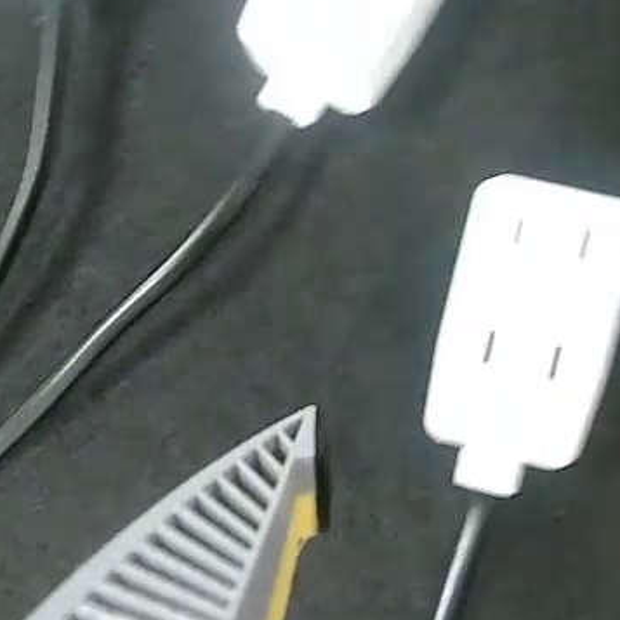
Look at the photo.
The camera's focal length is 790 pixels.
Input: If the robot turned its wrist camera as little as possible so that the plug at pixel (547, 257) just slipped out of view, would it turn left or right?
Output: left
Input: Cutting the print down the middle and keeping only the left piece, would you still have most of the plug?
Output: no
